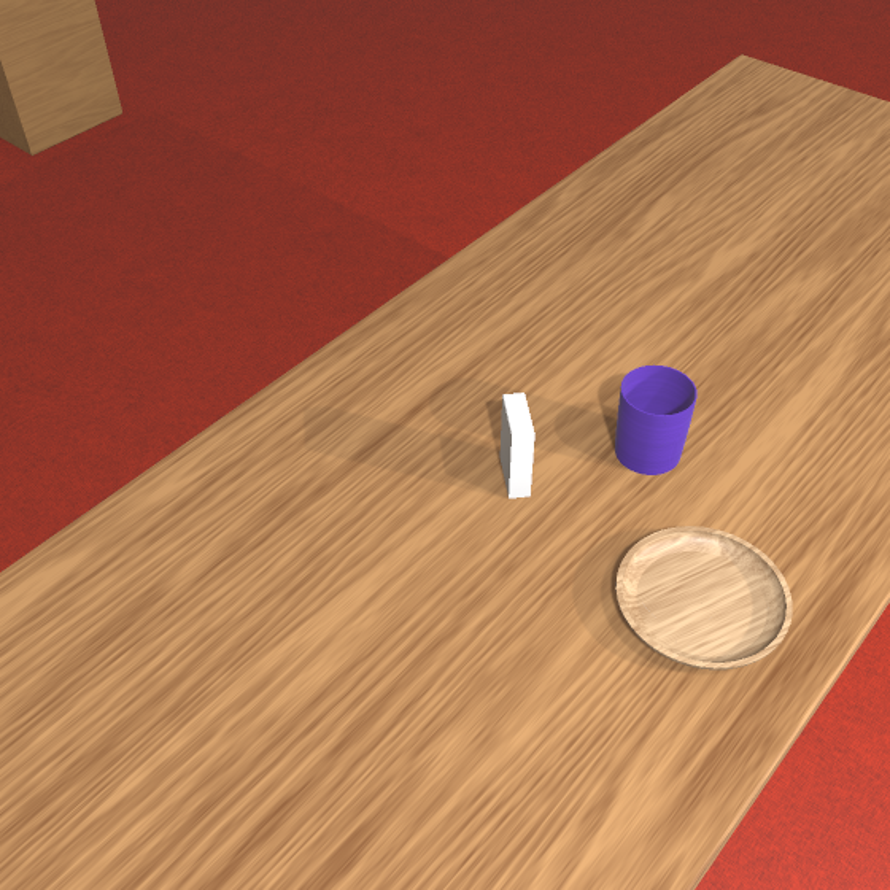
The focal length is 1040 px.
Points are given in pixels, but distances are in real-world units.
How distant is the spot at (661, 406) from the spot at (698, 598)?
189mm

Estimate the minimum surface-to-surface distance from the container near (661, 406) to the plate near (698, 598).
70mm

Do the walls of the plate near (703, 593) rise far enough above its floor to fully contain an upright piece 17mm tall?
no

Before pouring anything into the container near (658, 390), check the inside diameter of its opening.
60mm

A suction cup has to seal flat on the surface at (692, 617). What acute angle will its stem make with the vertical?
0 deg

